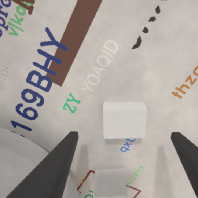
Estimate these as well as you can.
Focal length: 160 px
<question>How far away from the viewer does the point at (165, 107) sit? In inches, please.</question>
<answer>around 6.7 in</answer>
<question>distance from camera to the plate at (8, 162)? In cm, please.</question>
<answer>around 20.9 cm</answer>
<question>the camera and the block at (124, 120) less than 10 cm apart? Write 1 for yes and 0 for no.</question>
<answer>0</answer>
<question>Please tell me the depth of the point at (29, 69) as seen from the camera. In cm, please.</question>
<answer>around 16.4 cm</answer>
